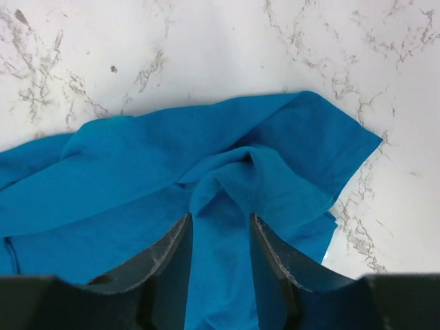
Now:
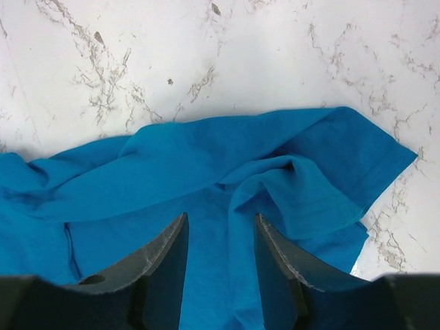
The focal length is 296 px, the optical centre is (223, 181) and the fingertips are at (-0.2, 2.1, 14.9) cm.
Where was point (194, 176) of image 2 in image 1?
[150, 176]
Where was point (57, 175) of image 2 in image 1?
out of view
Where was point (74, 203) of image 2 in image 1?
[13, 214]
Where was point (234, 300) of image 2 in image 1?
[204, 304]
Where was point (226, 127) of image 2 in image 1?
[181, 120]
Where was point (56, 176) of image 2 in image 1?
out of view
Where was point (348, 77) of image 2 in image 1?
[309, 59]
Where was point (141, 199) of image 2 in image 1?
[92, 205]
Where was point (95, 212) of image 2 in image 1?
[39, 222]
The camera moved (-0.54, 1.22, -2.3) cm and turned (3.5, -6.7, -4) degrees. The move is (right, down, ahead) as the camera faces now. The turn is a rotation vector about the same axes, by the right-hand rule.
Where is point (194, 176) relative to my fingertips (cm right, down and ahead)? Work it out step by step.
Same point in image 1: (150, 176)
Lens distortion: small
Without the rotation = (150, 176) rotated by (-3.5, 6.7, 4) degrees = (186, 190)
Shift in y = 190 - 176 = 14 px
Pixels from centre = 190 - 181 = 9 px
Depth = (focal length * move down - pixels from centre * move ahead) / shift = (296 * 1.22 - 9 * (-2.3)) / 14 = (361.12 - (-20.7)) / 14 = 381.82 / 14 = 27.3 cm
Right of the camera = (x - centre x) * depth / focal length = (194 - 223) * 27.3 / 296 = -2.7 cm
Down from the camera = (y - centre y) * depth / focal length = (176 - 181) * 27.3 / 296 = -0.5 cm
From the fingertips = (right, down, depth) - fingertips = (-2.7, -0.5, 27.3) - (-0.2, 2.1, 14.9) = (-2.5, -2.6, 12.4) cm
Between the fingers? no
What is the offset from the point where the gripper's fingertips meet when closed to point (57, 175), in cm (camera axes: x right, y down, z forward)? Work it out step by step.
Same point in image 1: out of view, so can't triangulate
Depth by eye ≈ 31.3 cm
Right of the camera ≈ -17.8 cm
Down from the camera ≈ -0.6 cm
From the fingertips = (right, down, depth) - fingertips = (-17.8, -0.6, 31.3) - (-0.2, 2.1, 14.9) = (-17.6, -2.7, 16.4) cm
Between the fingers? no
